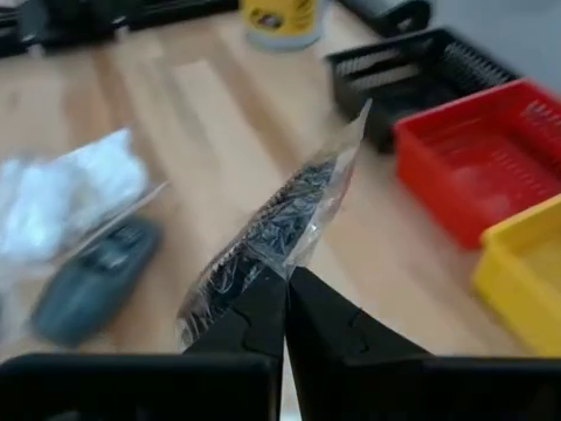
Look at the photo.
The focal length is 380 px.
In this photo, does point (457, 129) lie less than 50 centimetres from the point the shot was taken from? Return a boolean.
true
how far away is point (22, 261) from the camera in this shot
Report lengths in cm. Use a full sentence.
Along the camera's viewing axis, point (22, 261) is 27.6 centimetres out.
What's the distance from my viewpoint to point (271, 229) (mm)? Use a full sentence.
The distance from the camera to point (271, 229) is 115 millimetres.
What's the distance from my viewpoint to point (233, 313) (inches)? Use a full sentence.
Point (233, 313) sits 2.9 inches from the camera.
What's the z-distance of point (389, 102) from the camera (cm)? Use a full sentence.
Seen from the camera, point (389, 102) lies at a depth of 42.5 centimetres.
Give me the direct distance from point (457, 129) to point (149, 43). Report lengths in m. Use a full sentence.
Going straight from point (457, 129) to point (149, 43) covers 0.379 metres.
